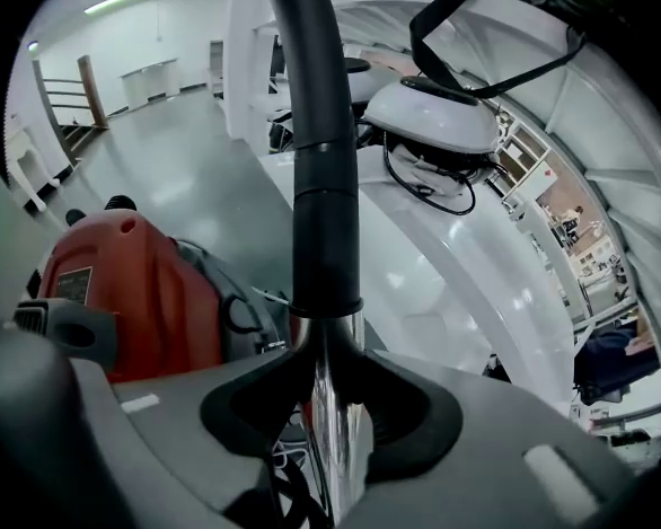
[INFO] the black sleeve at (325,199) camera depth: 7.6 cm
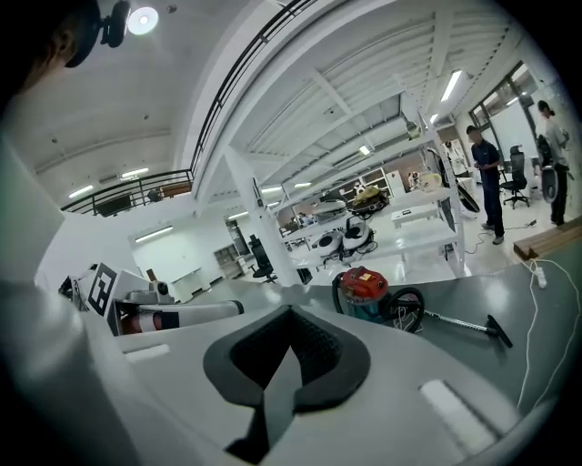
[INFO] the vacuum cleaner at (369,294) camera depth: 72.4 cm
